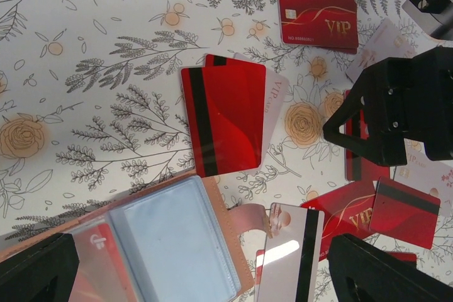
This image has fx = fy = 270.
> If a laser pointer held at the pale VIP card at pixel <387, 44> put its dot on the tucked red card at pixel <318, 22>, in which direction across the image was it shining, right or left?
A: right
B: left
B
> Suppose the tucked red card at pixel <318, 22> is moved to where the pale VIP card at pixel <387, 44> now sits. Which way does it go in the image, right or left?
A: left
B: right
B
